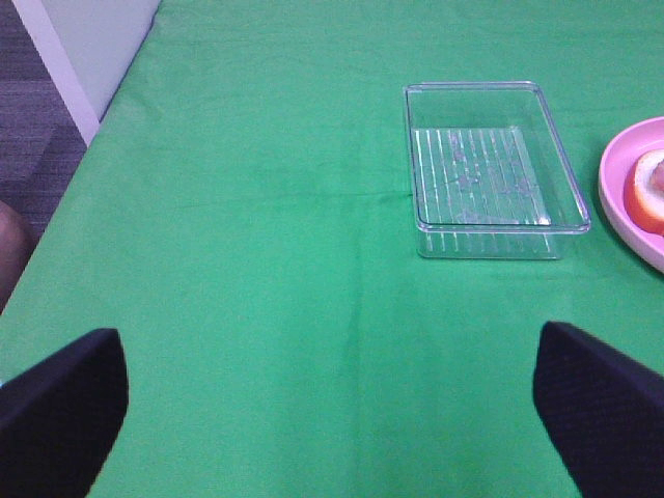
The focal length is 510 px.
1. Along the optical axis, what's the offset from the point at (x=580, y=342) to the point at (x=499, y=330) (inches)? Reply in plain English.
Compared with the point at (x=580, y=342), the point at (x=499, y=330) is farther from the lens by 11.4 inches.
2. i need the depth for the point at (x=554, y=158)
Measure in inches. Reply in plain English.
Looking through the camera, the point at (x=554, y=158) is about 18.1 inches away.
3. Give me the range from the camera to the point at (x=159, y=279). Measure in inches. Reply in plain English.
Measured from the camera, the point at (x=159, y=279) is 17.0 inches away.
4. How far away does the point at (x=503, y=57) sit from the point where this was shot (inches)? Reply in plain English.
In this image, the depth of the point at (x=503, y=57) is roughly 24.7 inches.
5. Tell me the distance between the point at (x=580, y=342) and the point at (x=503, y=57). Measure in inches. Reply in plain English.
The point at (x=580, y=342) and the point at (x=503, y=57) sit about 23.3 inches from each other.
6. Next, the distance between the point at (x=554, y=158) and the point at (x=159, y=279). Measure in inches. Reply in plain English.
Between the point at (x=554, y=158) and the point at (x=159, y=279), the distance is 14.2 inches.
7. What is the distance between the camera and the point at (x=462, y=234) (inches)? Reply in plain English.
In camera coordinates, the point at (x=462, y=234) has a depth of 16.4 inches.
